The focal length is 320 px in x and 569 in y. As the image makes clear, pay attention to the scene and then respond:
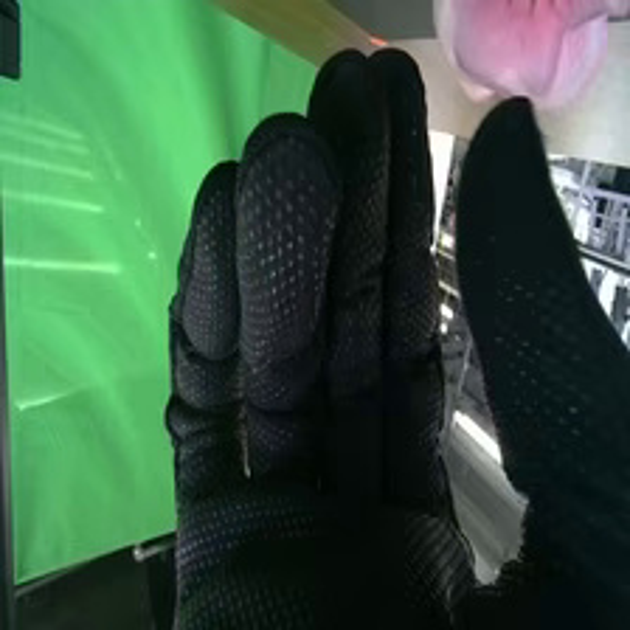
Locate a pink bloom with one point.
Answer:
(527, 43)

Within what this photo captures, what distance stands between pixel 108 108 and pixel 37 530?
0.82m

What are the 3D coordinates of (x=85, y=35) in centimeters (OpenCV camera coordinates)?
(-61.2, -41.2, 83.0)

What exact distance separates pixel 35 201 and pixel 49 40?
0.789 feet

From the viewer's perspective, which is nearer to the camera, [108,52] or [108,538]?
[108,52]

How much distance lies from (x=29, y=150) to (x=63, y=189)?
0.08 metres

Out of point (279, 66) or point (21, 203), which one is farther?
point (279, 66)

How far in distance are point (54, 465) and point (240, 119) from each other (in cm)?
88.8

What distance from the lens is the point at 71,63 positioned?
82.7cm

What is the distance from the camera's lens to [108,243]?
96.5 cm

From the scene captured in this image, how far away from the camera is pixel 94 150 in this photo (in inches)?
35.16

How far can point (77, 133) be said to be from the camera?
0.87 m

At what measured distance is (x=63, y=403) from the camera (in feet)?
3.29

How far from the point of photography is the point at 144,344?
3.580 ft

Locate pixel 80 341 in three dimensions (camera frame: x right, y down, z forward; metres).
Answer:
(-0.746, 0.051, 0.988)

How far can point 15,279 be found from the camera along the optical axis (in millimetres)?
871

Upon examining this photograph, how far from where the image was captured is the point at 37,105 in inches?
32.03
